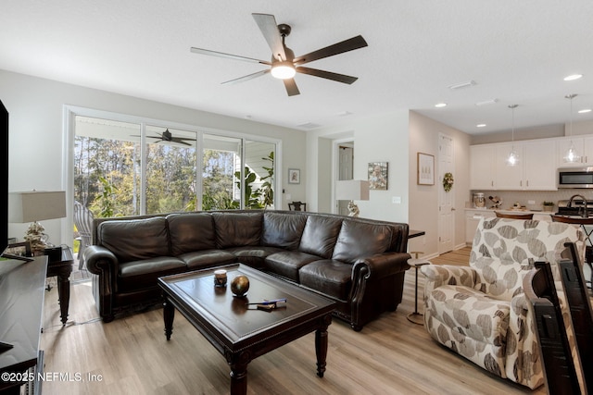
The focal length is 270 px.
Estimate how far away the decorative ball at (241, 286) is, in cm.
206.8
